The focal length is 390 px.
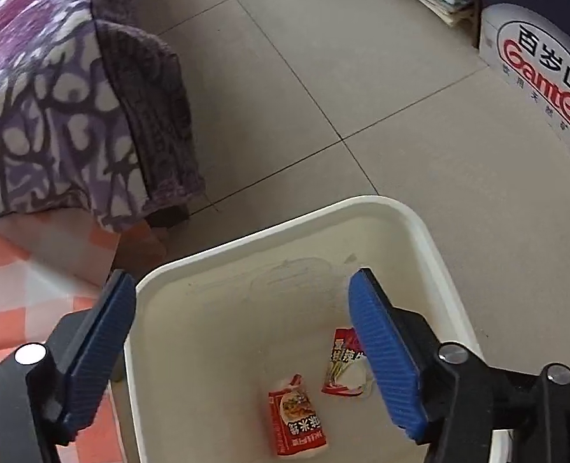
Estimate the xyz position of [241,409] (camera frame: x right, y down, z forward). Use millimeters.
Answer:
(-43, 196, 398)

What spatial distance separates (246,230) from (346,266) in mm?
277

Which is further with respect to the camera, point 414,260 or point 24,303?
point 24,303

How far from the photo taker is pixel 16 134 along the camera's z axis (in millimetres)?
349

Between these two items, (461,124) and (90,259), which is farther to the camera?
(461,124)

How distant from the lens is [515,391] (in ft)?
0.25

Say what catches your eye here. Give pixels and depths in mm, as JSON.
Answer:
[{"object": "white bin", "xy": [244, 336], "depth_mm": 412}]

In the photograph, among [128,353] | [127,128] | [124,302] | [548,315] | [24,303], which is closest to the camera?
[124,302]

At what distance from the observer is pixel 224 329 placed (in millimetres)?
374

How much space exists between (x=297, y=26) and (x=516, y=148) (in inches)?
20.84

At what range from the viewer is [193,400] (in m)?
0.31

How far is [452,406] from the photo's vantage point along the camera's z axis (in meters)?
0.07

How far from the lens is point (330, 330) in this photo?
463 mm

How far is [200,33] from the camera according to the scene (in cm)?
87.0

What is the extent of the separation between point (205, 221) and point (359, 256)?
13.64 inches

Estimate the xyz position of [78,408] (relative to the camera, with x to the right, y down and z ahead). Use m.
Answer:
(-0.041, 0.039, 0.068)

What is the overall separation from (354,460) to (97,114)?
0.47 m

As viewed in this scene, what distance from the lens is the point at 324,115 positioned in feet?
2.14
